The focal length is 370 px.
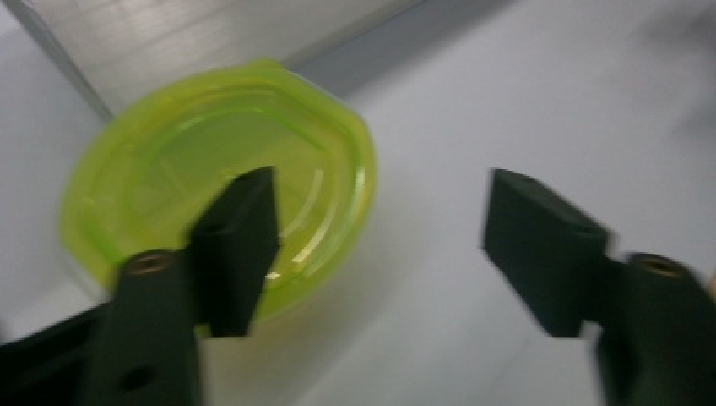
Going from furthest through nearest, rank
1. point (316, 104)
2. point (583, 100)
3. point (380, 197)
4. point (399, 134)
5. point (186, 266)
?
1. point (583, 100)
2. point (399, 134)
3. point (380, 197)
4. point (316, 104)
5. point (186, 266)

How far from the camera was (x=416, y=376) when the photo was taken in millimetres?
158

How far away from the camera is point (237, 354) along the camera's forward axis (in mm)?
158

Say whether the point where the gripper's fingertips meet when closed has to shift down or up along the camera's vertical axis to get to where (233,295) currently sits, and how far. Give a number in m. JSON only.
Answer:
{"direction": "down", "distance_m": 0.017}

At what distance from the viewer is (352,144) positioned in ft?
0.47

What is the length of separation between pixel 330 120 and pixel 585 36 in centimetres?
24.0

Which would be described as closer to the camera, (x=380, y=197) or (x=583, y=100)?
(x=380, y=197)

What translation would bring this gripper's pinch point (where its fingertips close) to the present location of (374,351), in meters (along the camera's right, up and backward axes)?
(-0.003, -0.063, -0.051)

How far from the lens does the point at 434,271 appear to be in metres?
0.18

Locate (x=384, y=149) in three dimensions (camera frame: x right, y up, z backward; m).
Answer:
(0.015, 0.031, -0.215)

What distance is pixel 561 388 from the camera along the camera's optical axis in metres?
0.16

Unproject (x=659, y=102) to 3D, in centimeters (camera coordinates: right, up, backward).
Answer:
(20.3, 6.8, -24.5)

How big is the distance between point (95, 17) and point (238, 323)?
0.26m

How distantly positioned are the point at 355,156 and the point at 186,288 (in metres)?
0.09

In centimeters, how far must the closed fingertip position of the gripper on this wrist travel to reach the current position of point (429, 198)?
9.5

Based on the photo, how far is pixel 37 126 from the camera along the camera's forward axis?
21.2 cm

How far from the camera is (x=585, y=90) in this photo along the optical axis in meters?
0.25

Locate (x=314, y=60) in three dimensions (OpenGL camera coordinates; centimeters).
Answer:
(-2.9, 9.6, -24.4)

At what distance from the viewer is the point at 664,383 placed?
0.05 meters

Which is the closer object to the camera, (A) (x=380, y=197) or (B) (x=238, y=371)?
(B) (x=238, y=371)

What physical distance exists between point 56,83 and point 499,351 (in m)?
0.29

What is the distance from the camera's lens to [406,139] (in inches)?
8.67

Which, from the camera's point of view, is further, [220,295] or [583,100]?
[583,100]

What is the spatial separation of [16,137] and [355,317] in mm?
217

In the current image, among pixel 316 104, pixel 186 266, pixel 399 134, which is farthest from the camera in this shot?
pixel 399 134

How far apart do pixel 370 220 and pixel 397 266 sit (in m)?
0.03

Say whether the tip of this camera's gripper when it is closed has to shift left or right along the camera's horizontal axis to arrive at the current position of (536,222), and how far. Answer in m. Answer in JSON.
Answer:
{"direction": "right", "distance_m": 0.031}
